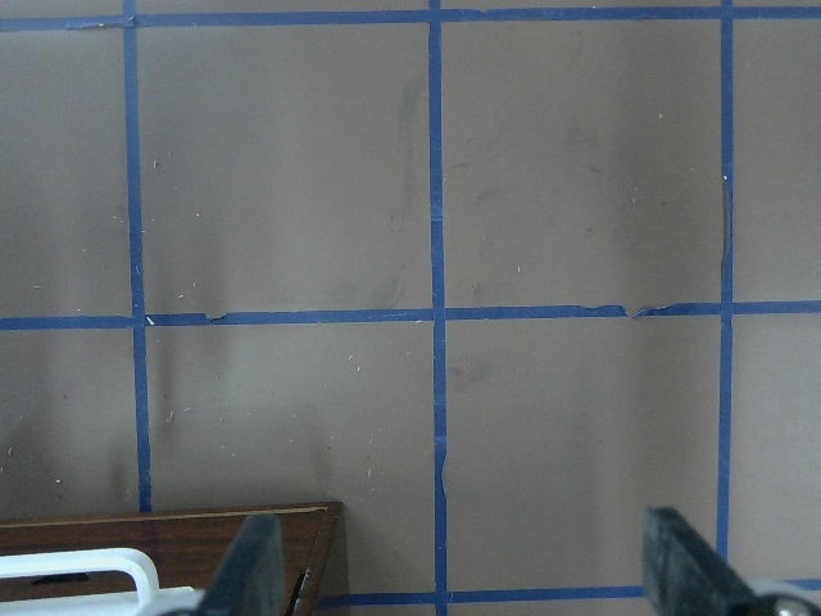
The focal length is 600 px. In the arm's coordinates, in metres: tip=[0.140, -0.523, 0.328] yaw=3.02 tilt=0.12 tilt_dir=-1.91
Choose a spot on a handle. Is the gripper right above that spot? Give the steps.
Handle: at (130, 561)
Spot straight below the gripper: (422, 384)
Offset right in the image ≈ -0.179 m
Offset up in the image ≈ -0.083 m
Image right, in the arm's axes = (cos(yaw), sin(yaw)) = (cos(3.02), sin(3.02)) = (-0.993, 0.121)
Image up, in the arm's axes = (-sin(yaw), cos(yaw)) = (-0.121, -0.993)
Move = offset right × image right + offset up × image up = -0.179 × (-0.993, 0.121) + (-0.083) × (-0.121, -0.993) = (0.188, 0.061) m
Target = tip + move = (0.140, -0.523) + (0.188, 0.061) = (0.328, -0.462) m
Length of the move = √(0.188² + 0.061²) = 0.198 m
Lined up (within 0.02 m)? 0.198 ≥ 0.02, so no
